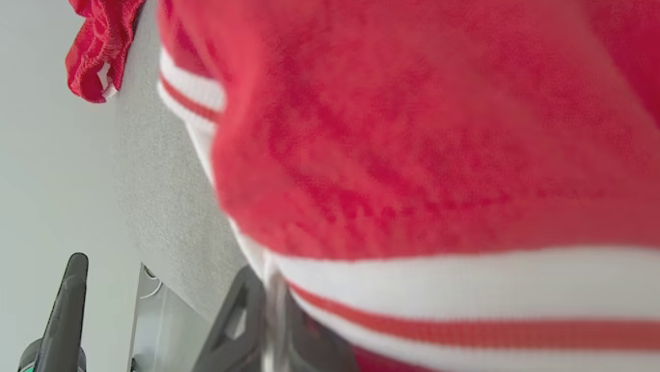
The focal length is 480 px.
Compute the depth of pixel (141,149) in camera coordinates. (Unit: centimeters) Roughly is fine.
45
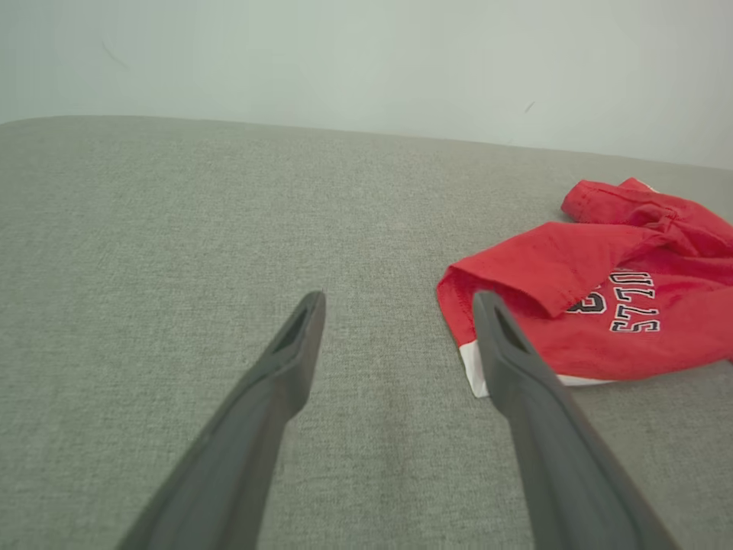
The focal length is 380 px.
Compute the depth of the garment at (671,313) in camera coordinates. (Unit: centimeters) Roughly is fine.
19
